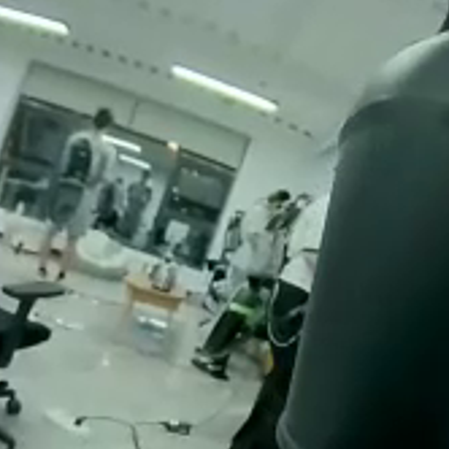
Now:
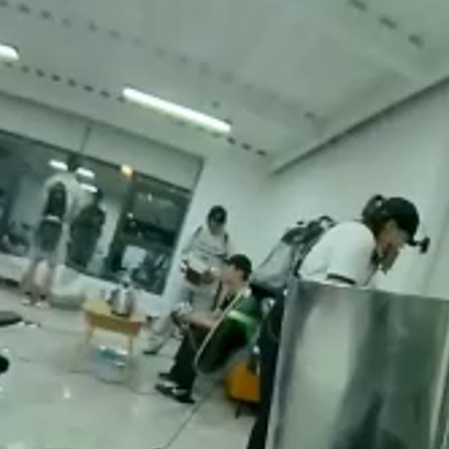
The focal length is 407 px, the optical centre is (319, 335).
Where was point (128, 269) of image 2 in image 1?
[171, 243]
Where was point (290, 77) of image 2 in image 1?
[339, 58]
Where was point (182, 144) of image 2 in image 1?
[229, 122]
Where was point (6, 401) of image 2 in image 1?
[47, 368]
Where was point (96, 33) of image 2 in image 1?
[145, 10]
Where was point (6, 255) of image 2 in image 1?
[53, 225]
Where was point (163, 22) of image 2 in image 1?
[213, 1]
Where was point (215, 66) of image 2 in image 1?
[264, 45]
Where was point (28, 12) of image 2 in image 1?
out of view
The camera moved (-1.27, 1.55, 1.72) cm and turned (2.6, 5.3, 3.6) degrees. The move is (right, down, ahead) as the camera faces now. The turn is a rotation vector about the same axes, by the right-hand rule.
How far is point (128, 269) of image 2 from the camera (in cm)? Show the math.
Match in image 1: (171, 243)
Lens distortion: too large to triangulate
Estimated depth: about 437.3 cm
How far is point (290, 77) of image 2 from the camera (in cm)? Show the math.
Match in image 1: (339, 58)
Lens distortion: too large to triangulate
Estimated depth: about 350.8 cm
